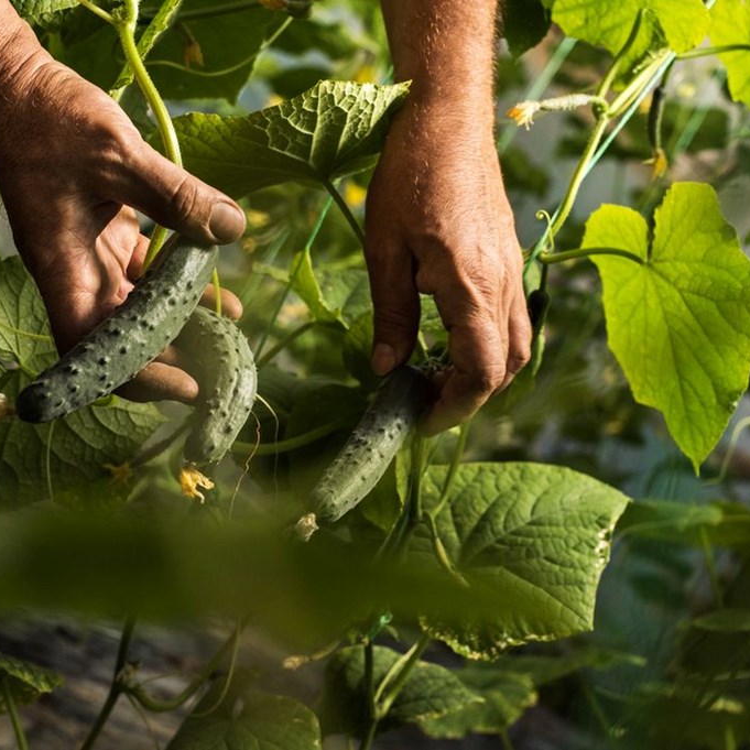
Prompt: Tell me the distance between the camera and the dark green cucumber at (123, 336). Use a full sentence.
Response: The range from the camera to the dark green cucumber at (123, 336) is 0.767 m.

